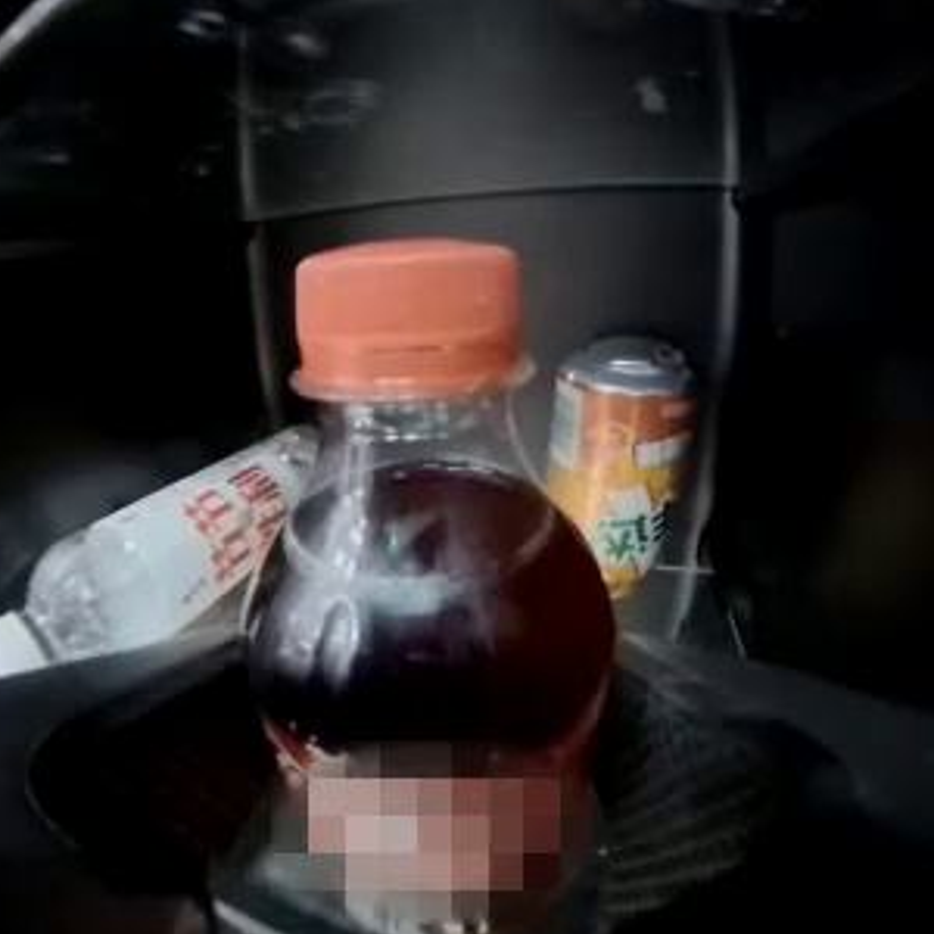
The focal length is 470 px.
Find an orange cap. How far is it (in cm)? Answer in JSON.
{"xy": [409, 322], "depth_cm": 5.6}
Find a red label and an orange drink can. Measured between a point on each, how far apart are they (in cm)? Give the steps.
Red label: pixel (154, 558), depth ≈ 18.6 cm
Orange drink can: pixel (621, 449), depth ≈ 19.6 cm
Offset across the image ≈ 21.1 cm
Depth offset = 19.6 − 18.6 = 1.0 cm
Straight-line distance = √(offset across the image² + depth offset²) = √(21.1² + 1.0²) = 21.1 cm
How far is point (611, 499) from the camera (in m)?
0.203
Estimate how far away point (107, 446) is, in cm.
21.8
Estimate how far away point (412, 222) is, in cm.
26.1
